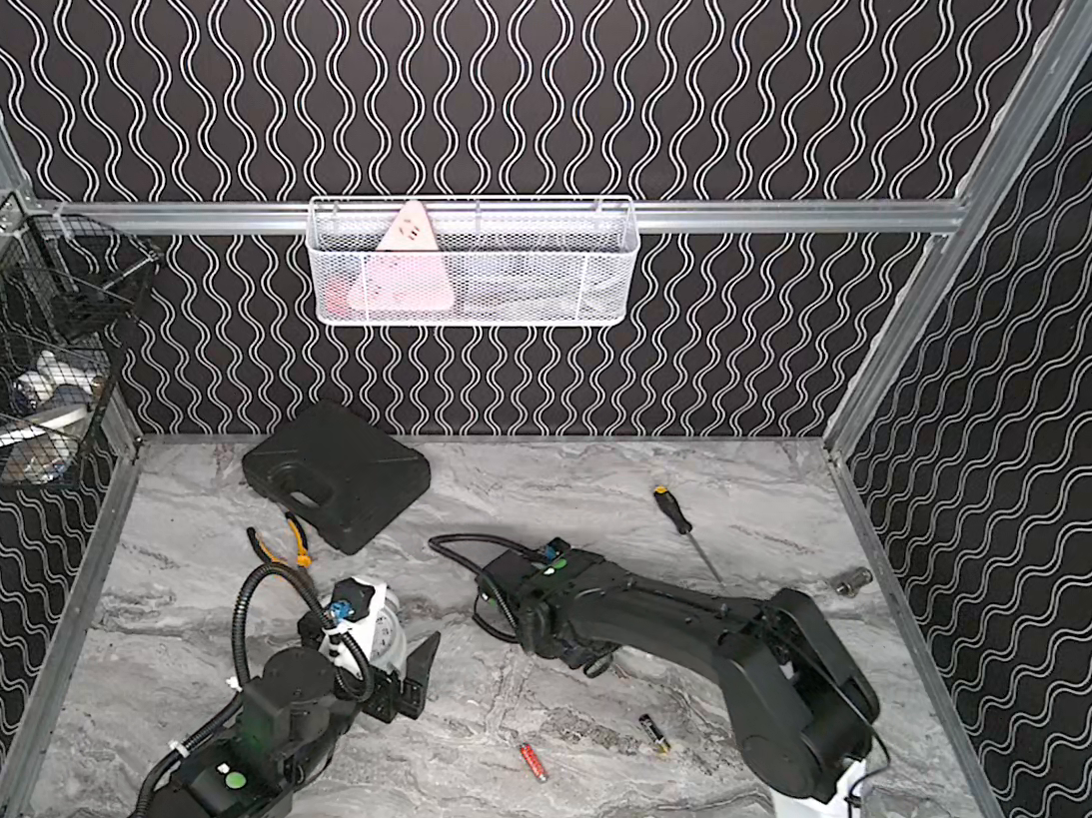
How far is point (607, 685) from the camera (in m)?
0.963
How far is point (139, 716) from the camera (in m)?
0.935
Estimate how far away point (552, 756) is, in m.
0.901
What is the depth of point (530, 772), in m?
0.885
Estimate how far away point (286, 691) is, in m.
0.583
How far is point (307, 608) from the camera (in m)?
0.635
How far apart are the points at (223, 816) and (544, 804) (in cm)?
42.8
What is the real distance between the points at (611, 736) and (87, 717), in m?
0.654
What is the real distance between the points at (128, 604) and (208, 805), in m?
0.531
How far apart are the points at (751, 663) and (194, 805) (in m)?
0.425
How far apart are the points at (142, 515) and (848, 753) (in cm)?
98.6
